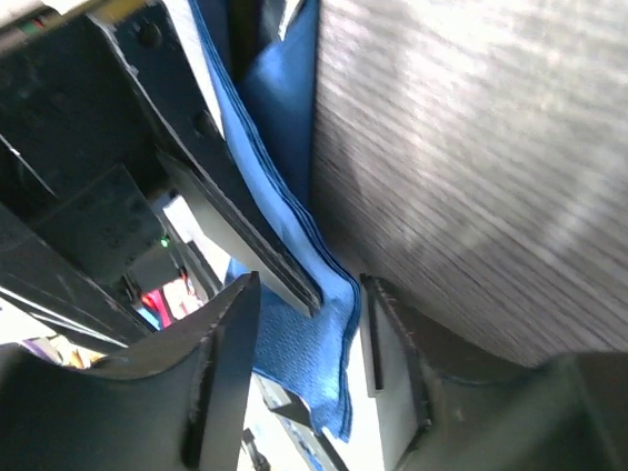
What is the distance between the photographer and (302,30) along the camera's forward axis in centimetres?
11.4

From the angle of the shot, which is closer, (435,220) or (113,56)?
(435,220)

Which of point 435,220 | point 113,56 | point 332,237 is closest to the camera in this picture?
point 435,220

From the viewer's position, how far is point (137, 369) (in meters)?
0.067

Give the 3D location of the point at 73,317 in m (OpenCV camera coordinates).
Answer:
(-0.071, 0.024, 0.128)

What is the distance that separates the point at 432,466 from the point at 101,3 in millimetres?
143

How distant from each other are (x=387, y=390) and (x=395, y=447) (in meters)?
0.013

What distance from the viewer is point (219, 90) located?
142 millimetres

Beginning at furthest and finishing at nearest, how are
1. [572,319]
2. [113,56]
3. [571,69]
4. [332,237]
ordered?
[332,237] > [113,56] > [572,319] > [571,69]

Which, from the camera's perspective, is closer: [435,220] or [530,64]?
[530,64]

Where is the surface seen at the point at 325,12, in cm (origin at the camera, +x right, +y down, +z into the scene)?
(0.3, -5.6, 10.8)

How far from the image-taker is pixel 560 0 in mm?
62

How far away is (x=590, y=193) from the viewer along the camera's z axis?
0.231 feet

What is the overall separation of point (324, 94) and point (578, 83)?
0.073 meters

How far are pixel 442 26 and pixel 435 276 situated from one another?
6.3 cm

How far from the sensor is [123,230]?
17.5 centimetres

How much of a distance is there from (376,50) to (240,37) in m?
0.063

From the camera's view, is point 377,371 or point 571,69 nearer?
point 571,69

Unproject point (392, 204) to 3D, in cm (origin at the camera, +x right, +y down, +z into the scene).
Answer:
(2.2, -0.8, 12.1)

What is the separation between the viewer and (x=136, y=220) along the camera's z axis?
177 millimetres

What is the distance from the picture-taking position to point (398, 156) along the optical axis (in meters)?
0.109

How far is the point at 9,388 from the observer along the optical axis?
1.30 inches
